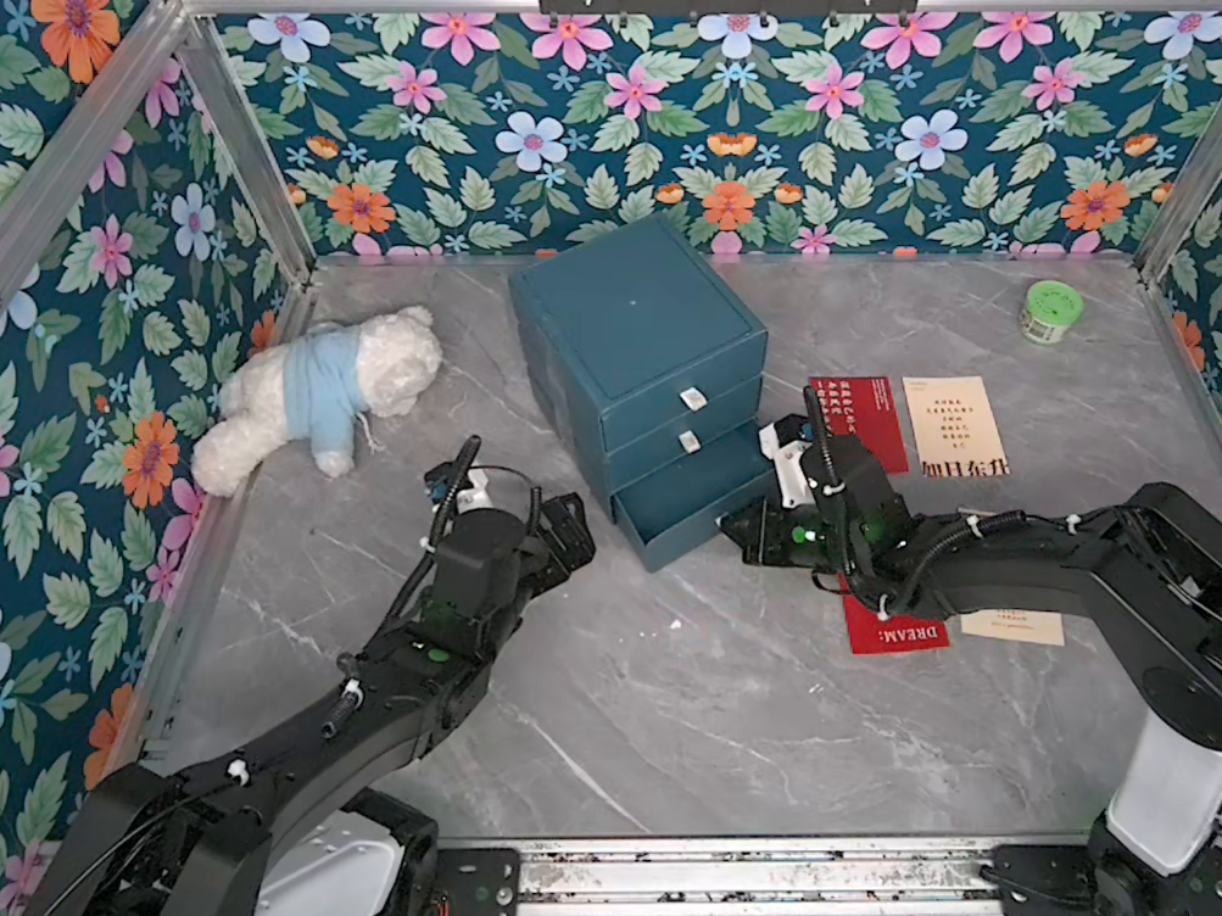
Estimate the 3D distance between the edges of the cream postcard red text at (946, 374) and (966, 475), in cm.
13.3
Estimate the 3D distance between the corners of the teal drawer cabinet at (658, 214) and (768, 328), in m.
0.182
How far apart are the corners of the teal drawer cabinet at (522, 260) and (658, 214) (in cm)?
15.0
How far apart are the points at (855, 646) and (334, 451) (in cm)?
59.9
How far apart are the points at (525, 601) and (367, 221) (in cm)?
65.8
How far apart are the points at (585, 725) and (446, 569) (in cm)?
27.9
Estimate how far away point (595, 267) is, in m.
0.910
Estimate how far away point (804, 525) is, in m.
0.826
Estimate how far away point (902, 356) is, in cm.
112.8
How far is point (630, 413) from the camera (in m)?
0.809
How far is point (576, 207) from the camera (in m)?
1.194
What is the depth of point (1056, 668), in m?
0.875
